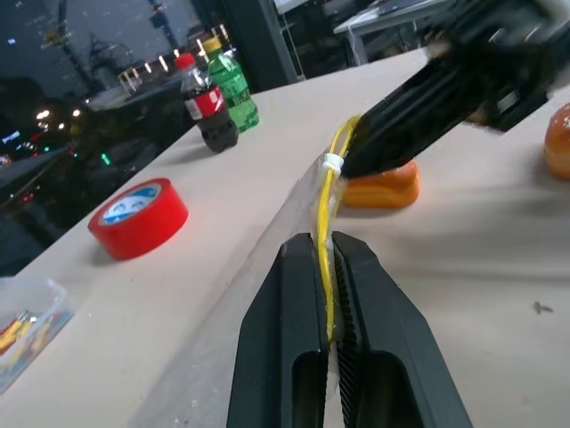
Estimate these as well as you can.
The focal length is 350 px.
Report the depth value at the point at x=342, y=382. Use a full sentence.
Answer:
In this image, the depth of the point at x=342, y=382 is roughly 2.7 inches.
Distance of the point at x=357, y=216 from the lens? Use a full sentence.
Answer:
The point at x=357, y=216 appears at a camera distance of 12.0 inches.
Find the depth of the point at x=371, y=290. Use a full sentence.
Answer:
The point at x=371, y=290 has a depth from the camera of 2.8 inches.
Which is further off, the point at x=256, y=321 or the point at x=391, y=220? Use a full sentence.
Answer:
From the camera's viewpoint, the farther of the point at x=256, y=321 and the point at x=391, y=220 is the point at x=391, y=220.
How far away does the point at x=369, y=251 sit from the point where this was shot? Use a full sentence.
Answer:
Judging by eye, the point at x=369, y=251 is 3.2 inches from the camera.
Work out how far the point at x=151, y=256 is from the camera's viewpoint. Use a full sentence.
Answer:
The distance from the camera to the point at x=151, y=256 is 15.5 inches.
